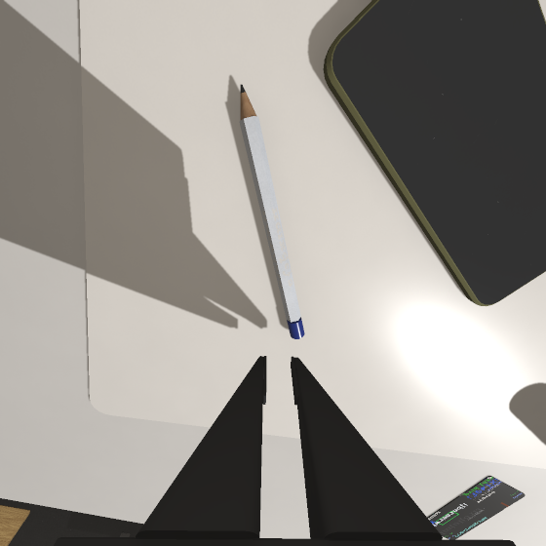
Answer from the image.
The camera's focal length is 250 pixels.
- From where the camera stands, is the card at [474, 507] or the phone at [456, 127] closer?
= phone
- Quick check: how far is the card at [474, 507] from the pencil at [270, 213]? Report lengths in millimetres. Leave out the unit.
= 326
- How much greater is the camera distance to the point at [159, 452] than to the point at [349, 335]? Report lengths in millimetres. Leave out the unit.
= 32
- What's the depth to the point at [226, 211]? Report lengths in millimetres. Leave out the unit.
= 125
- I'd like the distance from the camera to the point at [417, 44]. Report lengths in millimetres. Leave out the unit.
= 98
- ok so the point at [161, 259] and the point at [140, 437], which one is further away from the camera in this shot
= point at [140, 437]
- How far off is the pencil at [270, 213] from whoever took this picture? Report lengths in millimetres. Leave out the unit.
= 119
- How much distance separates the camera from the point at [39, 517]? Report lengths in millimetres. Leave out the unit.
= 1736
